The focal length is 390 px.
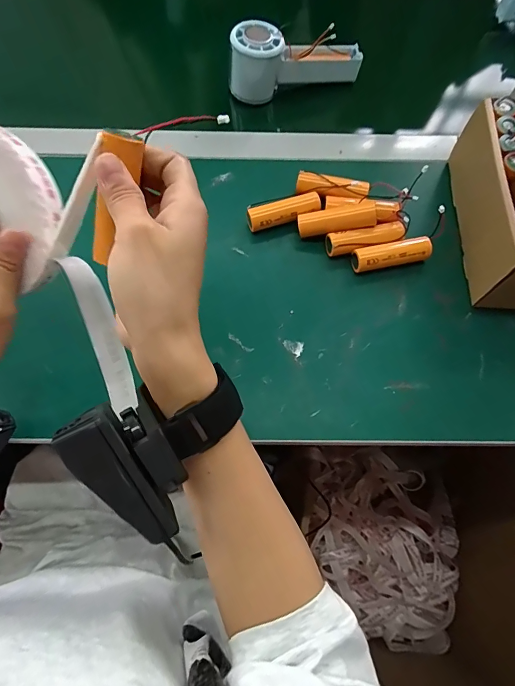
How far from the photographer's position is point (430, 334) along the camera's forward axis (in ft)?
1.14

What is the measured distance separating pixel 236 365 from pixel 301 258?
126 millimetres

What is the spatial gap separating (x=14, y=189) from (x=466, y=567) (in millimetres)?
956

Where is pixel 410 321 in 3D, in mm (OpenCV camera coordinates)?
(139, -20, 352)

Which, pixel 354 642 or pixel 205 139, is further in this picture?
pixel 205 139

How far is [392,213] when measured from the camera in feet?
1.20

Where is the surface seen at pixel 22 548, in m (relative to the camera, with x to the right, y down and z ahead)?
(-0.238, 0.208, 0.393)

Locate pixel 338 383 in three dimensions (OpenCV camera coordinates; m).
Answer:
(0.069, 0.034, 0.331)

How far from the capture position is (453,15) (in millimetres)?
620

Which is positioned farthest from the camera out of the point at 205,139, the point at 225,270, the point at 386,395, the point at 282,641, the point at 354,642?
the point at 205,139

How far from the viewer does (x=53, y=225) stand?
23.5cm

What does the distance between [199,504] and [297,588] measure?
7.5 centimetres

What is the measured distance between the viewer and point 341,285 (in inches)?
14.44

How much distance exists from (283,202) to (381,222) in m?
0.09

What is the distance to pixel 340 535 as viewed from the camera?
776 mm

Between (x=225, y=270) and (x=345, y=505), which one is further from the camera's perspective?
(x=345, y=505)

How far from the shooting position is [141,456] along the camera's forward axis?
17.8 cm

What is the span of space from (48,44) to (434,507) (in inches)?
47.71

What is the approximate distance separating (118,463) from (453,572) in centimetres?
83.8

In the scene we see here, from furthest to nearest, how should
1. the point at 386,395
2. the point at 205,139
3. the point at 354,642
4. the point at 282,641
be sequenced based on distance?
the point at 205,139 > the point at 386,395 > the point at 354,642 > the point at 282,641

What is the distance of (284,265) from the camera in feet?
1.23

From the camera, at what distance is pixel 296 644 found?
0.21 metres

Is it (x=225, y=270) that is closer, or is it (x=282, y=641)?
(x=282, y=641)
